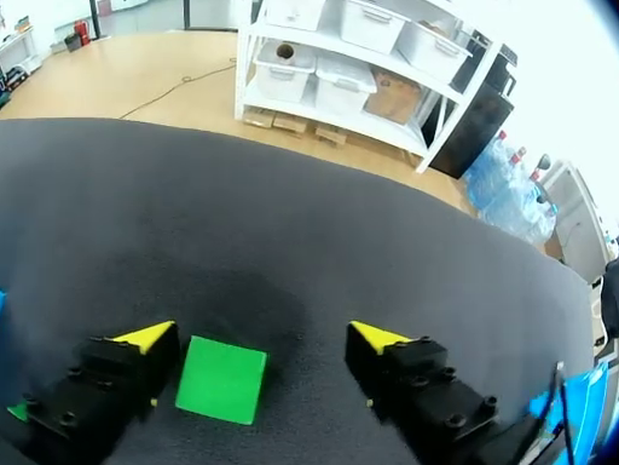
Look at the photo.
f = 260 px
line length the surface at (184,382) to the surface at (318,113):
52.3 inches
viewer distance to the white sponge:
not in view
green cube (x, y):
(223,382)
the surface at (451,181) range from camera:
58.1 inches
